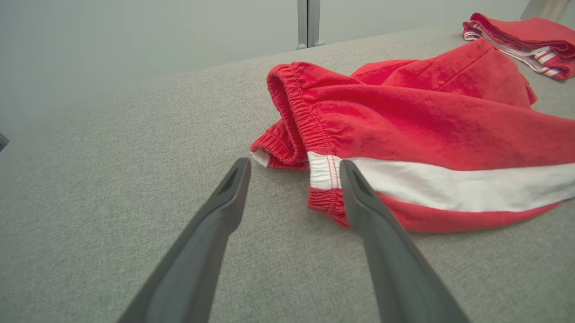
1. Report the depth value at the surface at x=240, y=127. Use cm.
24.3 centimetres
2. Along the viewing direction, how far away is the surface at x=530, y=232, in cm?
16.2 centimetres
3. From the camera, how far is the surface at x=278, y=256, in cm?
15.8 centimetres
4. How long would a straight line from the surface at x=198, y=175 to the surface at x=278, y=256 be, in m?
0.103 metres
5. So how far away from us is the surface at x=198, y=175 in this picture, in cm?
20.3 centimetres
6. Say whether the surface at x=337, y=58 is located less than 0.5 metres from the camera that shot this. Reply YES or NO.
YES
